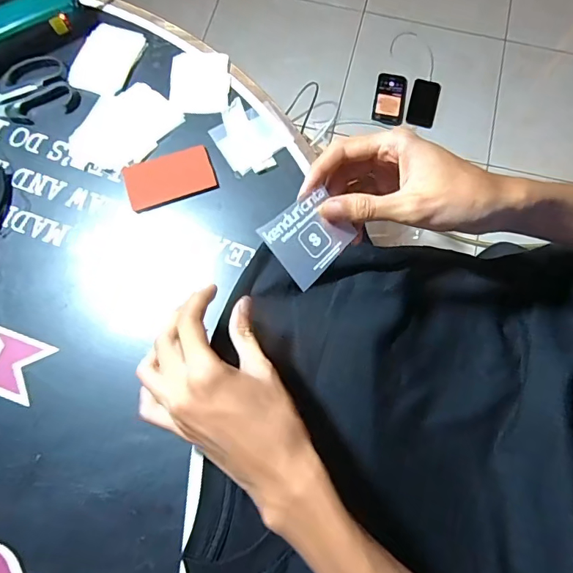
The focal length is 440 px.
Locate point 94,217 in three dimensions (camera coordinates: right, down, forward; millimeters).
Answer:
(-185, -67, 460)

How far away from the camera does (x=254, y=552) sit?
0.351 meters

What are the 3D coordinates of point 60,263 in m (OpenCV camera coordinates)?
(-0.212, -0.022, 0.453)

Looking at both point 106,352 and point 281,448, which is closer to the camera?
point 281,448

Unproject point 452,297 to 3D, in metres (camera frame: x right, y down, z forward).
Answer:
(0.163, 0.011, 0.409)

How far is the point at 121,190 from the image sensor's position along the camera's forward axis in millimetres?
464

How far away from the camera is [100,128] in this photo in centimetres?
48.4

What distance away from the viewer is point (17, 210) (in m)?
0.471

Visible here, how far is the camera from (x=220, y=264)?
439 mm

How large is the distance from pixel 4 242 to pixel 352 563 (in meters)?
0.424

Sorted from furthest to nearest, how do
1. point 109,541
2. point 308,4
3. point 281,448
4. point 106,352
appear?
point 308,4
point 106,352
point 109,541
point 281,448

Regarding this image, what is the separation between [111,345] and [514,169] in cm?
100.4

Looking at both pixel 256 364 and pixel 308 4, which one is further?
pixel 308 4

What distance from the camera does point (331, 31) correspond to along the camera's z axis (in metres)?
1.229

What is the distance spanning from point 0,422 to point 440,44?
1.249 meters

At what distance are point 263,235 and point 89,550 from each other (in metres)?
0.297

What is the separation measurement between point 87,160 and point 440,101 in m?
0.962

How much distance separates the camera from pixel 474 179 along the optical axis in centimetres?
30.1

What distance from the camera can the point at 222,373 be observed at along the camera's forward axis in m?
0.301

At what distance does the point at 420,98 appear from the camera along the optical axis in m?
1.138

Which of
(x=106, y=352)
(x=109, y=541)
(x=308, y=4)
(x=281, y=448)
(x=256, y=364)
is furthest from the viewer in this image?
(x=308, y=4)

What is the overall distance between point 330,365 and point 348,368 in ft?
0.053

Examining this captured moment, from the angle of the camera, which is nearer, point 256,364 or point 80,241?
point 256,364
